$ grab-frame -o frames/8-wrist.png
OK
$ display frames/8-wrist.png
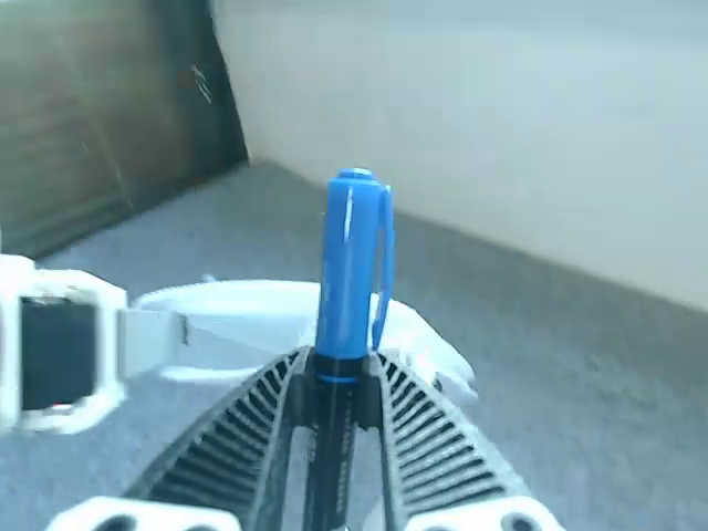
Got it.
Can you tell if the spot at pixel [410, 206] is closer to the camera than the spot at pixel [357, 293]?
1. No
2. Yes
1
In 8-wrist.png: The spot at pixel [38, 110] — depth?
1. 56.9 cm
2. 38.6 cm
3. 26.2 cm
1
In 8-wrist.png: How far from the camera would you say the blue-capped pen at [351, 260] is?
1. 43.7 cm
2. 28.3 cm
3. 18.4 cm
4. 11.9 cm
4
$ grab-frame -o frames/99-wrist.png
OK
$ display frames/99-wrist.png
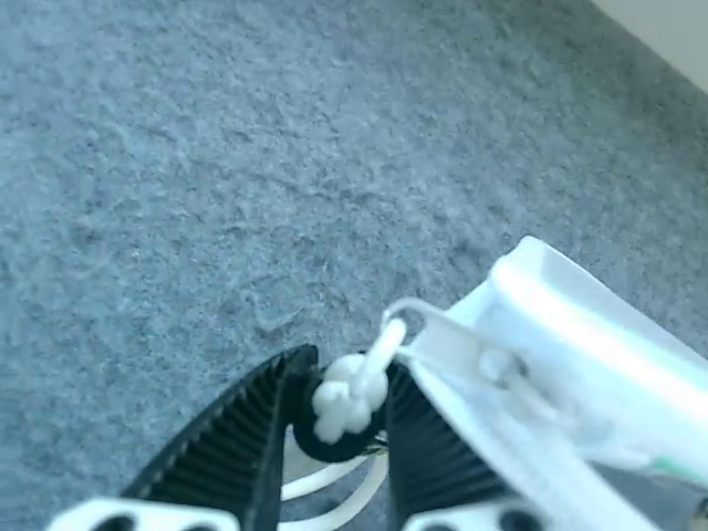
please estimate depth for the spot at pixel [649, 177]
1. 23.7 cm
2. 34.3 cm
2
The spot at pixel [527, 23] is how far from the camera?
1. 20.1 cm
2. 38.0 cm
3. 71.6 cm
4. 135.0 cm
2
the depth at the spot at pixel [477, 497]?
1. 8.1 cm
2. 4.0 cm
1
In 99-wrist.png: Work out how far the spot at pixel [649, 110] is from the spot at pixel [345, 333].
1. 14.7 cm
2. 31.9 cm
2
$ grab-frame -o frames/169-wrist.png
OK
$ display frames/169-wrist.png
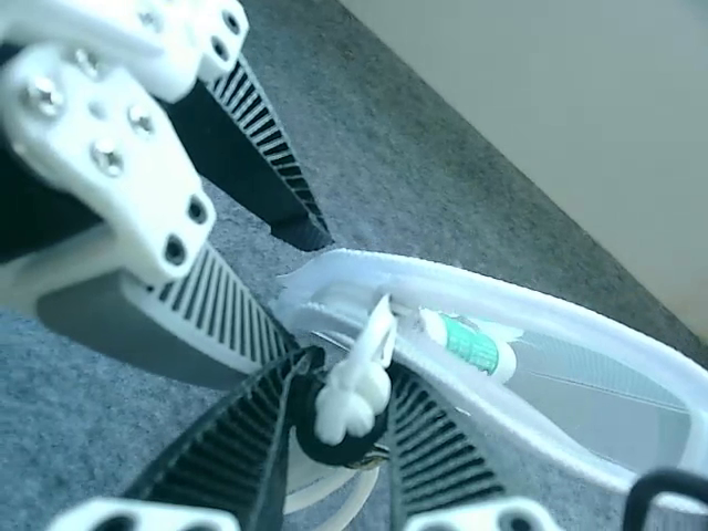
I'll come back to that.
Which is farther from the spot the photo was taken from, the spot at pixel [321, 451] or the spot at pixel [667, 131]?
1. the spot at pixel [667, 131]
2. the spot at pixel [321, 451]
1
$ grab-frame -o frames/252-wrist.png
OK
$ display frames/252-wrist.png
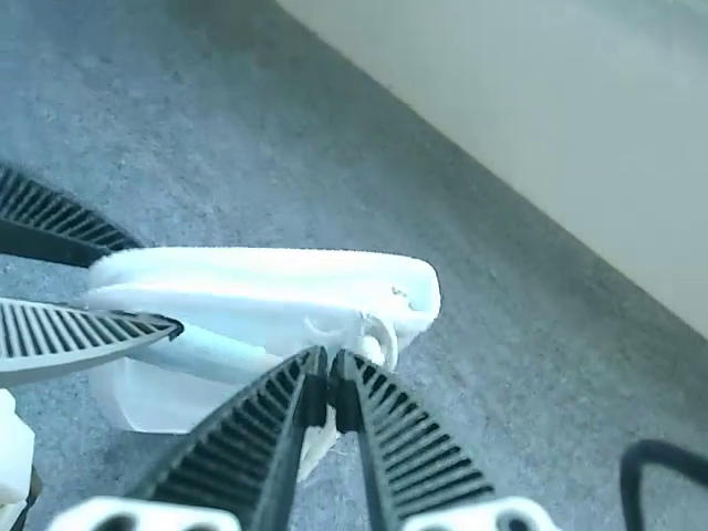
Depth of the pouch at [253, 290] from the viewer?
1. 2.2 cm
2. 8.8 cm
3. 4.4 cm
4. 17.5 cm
4
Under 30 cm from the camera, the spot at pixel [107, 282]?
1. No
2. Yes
2
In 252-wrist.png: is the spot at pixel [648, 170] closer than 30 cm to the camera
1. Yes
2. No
2
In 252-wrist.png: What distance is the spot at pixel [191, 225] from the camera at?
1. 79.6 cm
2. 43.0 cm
2
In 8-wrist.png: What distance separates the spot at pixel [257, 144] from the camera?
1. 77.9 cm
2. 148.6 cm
1
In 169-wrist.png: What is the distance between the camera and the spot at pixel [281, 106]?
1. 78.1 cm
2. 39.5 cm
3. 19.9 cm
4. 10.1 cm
2
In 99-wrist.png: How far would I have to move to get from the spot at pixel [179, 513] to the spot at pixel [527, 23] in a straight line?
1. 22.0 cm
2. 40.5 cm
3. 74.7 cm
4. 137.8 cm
2
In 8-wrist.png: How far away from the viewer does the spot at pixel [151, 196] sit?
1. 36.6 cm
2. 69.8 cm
2
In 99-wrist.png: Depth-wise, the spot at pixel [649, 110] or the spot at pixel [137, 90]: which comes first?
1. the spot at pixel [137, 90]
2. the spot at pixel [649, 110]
1
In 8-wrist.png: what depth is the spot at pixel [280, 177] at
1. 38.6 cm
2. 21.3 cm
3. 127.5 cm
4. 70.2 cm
4
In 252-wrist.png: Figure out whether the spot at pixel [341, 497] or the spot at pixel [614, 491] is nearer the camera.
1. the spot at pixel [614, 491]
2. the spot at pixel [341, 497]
2
